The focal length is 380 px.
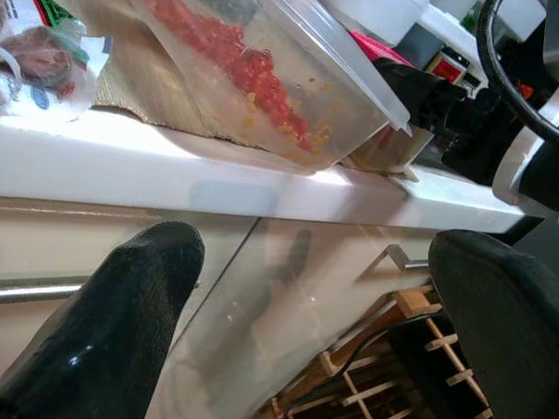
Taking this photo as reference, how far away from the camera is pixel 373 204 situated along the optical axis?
305 millimetres

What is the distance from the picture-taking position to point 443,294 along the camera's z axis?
9.5cm

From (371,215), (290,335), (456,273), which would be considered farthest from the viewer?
(290,335)

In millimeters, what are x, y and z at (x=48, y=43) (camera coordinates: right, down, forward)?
(-81, -59, 132)

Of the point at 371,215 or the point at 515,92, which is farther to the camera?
the point at 371,215

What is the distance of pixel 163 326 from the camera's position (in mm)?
79

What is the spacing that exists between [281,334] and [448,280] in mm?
430

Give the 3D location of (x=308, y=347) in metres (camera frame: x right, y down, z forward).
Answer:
(0.047, 0.220, 0.602)

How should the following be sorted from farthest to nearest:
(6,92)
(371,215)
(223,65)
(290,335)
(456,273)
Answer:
1. (290,335)
2. (371,215)
3. (223,65)
4. (6,92)
5. (456,273)

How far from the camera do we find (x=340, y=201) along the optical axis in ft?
0.912

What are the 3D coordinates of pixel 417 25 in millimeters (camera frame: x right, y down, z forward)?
(258, -344, 694)

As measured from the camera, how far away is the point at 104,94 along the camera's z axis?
0.159 meters

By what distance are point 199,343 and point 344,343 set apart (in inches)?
11.17

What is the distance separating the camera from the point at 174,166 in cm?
17.6

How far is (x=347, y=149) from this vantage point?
0.205 metres

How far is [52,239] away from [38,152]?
6.7cm

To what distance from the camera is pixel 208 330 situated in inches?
15.36

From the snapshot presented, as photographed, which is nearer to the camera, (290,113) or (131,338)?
(131,338)

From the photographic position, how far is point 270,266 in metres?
0.340

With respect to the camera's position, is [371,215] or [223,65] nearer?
[223,65]

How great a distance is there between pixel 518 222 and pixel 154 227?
1.677 feet

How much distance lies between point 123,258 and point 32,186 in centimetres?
10.7
